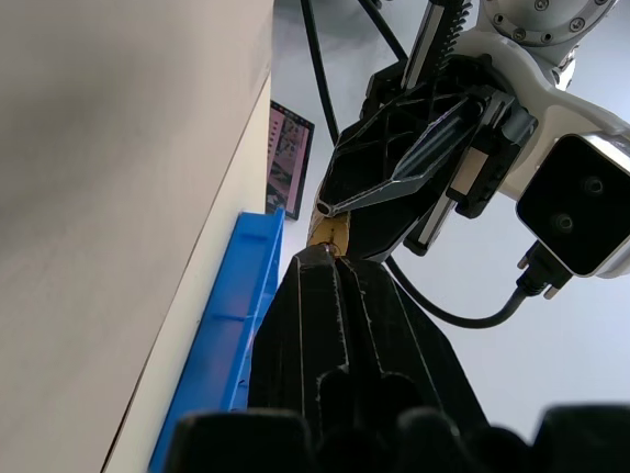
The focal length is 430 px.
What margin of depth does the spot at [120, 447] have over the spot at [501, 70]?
Looks like 146 mm.
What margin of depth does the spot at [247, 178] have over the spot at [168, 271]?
Looks like 269 mm.
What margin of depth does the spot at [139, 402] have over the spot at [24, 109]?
Looks like 179 mm.
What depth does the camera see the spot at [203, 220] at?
The camera is 428 mm from the spot at [203, 220].
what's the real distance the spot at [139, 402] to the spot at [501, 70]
Around 326 mm.
